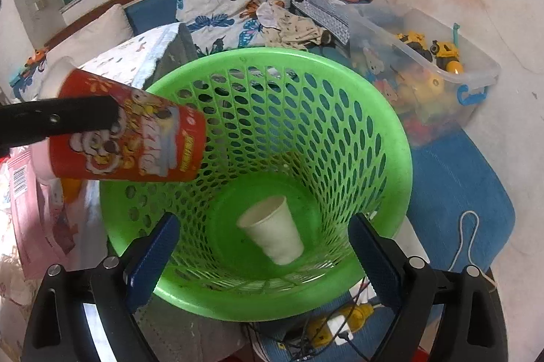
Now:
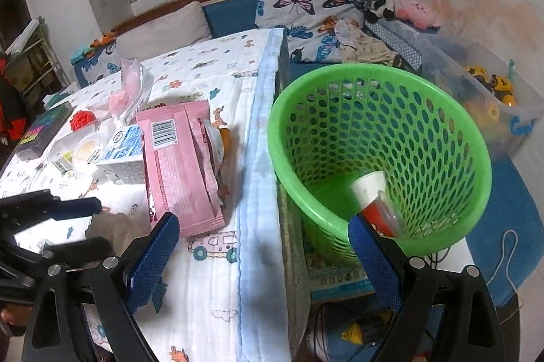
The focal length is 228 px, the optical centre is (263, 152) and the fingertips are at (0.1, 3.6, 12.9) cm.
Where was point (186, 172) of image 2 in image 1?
[30, 220]
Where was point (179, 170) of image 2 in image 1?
[27, 218]
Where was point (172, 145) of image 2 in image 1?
[23, 192]
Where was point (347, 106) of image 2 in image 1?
[226, 104]
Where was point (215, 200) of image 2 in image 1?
[55, 245]
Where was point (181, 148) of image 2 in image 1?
[29, 195]
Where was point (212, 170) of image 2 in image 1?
[50, 215]
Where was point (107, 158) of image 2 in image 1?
[4, 202]
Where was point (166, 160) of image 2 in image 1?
[21, 208]
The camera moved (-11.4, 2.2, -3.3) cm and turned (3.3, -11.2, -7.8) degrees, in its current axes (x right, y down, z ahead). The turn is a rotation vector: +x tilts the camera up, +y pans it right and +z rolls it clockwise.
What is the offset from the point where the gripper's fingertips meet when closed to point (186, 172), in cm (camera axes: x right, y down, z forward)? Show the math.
Same point in image 1: (30, 220)
Lens distortion: too large to triangulate
Depth by eye ≈ 17.2 cm
Right of the camera ≈ -6.1 cm
Down from the camera ≈ 1.5 cm
From the fingertips = (right, down, depth) - fingertips = (-6.1, 1.5, 17.2) - (0.1, 3.6, 12.9) = (-6.2, -2.1, 4.3) cm
Is that point where the fingertips would close? no
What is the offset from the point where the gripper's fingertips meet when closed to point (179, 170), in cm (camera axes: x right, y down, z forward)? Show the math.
Same point in image 1: (27, 218)
Lens distortion: too large to triangulate
Depth by eye ≈ 17.2 cm
Right of the camera ≈ -6.7 cm
Down from the camera ≈ 1.4 cm
From the fingertips = (right, down, depth) - fingertips = (-6.7, 1.4, 17.2) - (0.1, 3.6, 12.9) = (-6.8, -2.2, 4.3) cm
Is that point where the fingertips would close? no
